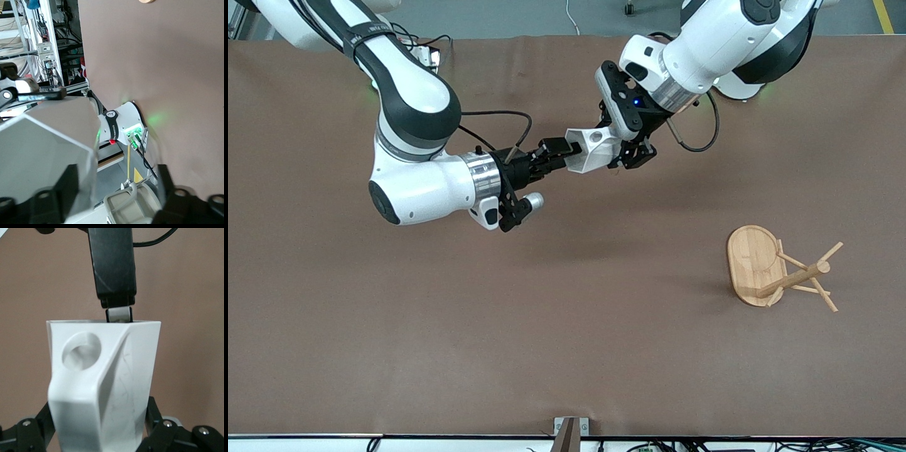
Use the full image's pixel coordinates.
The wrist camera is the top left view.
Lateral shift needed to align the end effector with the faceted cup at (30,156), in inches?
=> 3.0 inches to the left.
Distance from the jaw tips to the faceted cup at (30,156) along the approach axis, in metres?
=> ~0.013 metres.
